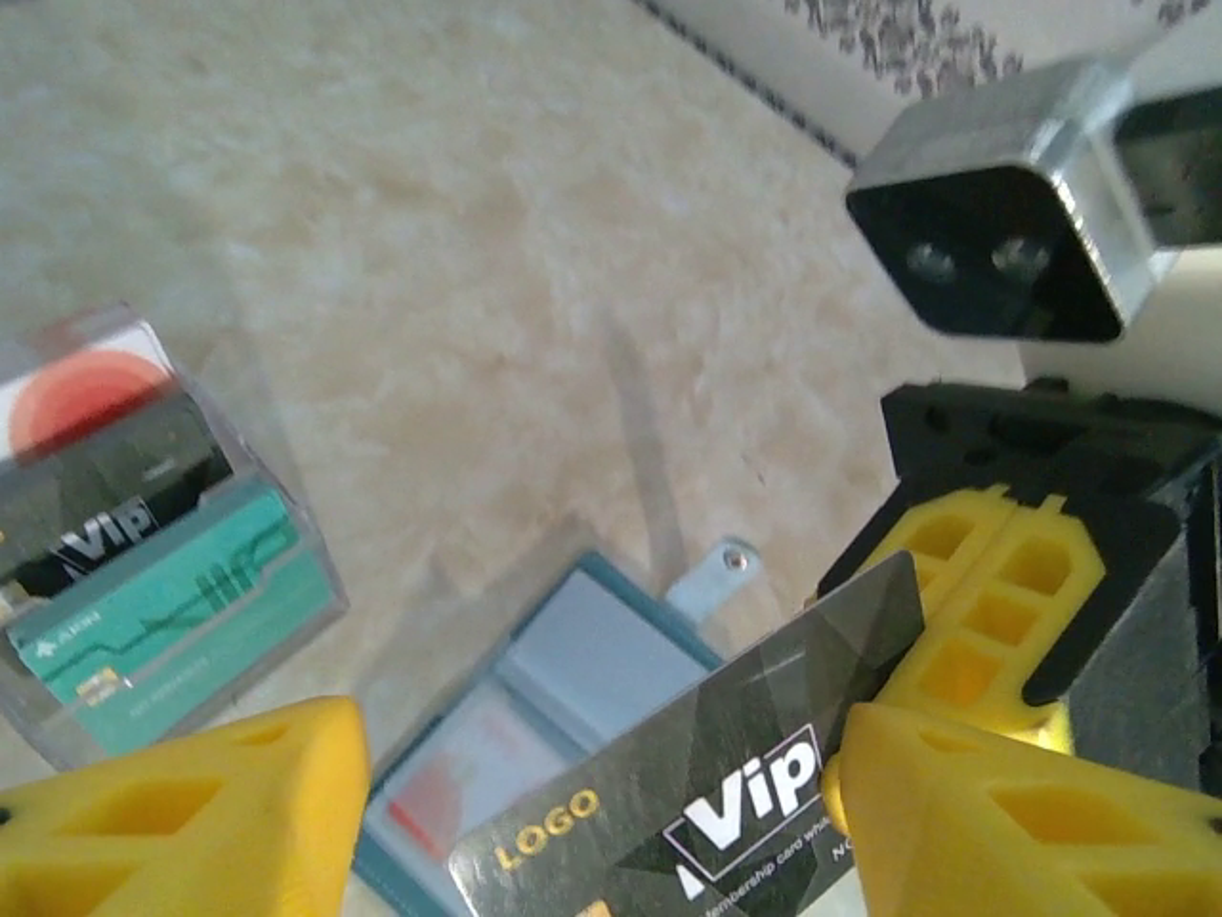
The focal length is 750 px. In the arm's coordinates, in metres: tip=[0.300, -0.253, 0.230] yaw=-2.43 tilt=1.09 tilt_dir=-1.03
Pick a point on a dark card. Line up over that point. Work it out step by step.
Dark card: at (707, 812)
Spot straight below the gripper: (581, 757)
Gap right in the image: about 0.023 m
Gap up in the image: about -0.004 m
Image right, in the arm's axes = (cos(yaw), sin(yaw)) = (cos(-2.43), sin(-2.43)) = (-0.757, -0.653)
Image up, in the arm's axes = (-sin(yaw), cos(yaw)) = (0.653, -0.757)
Move = gap right * image right + gap up * image up = 0.023 * (-0.757, -0.653) + (-0.004) * (0.653, -0.757) = (-0.020, -0.012) m
Target = tip + move = (0.300, -0.253) + (-0.020, -0.012) = (0.280, -0.265) m
Distance to move = sqrt((-0.020)^2 + (-0.012)^2) = 0.023 m
Lined up before moving (within 0.02 m)? 0.023 >= 0.02, so no
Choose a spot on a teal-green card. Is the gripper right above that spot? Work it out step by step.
Teal-green card: at (172, 621)
Spot straight below the gripper: (581, 757)
Gap right in the image: about -0.093 m
Gap up in the image: about 0.073 m
Image right, in the arm's axes = (cos(yaw), sin(yaw)) = (cos(-2.43), sin(-2.43)) = (-0.757, -0.653)
Image up, in the arm's axes = (-sin(yaw), cos(yaw)) = (0.653, -0.757)
Move = gap right * image right + gap up * image up = -0.093 * (-0.757, -0.653) + 0.073 * (0.653, -0.757) = (0.118, 0.005) m
Target = tip + move = (0.300, -0.253) + (0.118, 0.005) = (0.418, -0.248) m
Distance to move = sqrt(0.118^2 + 0.005^2) = 0.118 m
Lined up (within 0.02 m)? 0.118 >= 0.02, so no
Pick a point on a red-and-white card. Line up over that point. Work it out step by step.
Red-and-white card: at (86, 390)
Spot straight below the gripper: (581, 757)
Gap right in the image: about -0.133 m
Gap up in the image: about 0.133 m
Image right, in the arm's axes = (cos(yaw), sin(yaw)) = (cos(-2.43), sin(-2.43)) = (-0.757, -0.653)
Image up, in the arm's axes = (-sin(yaw), cos(yaw)) = (0.653, -0.757)
Move = gap right * image right + gap up * image up = -0.133 * (-0.757, -0.653) + 0.133 * (0.653, -0.757) = (0.188, -0.014) m
Target = tip + move = (0.300, -0.253) + (0.188, -0.014) = (0.488, -0.267) m
Distance to move = sqrt(0.188^2 + (-0.014)^2) = 0.189 m
Lined up before moving (within 0.02 m)? 0.189 >= 0.02, so no
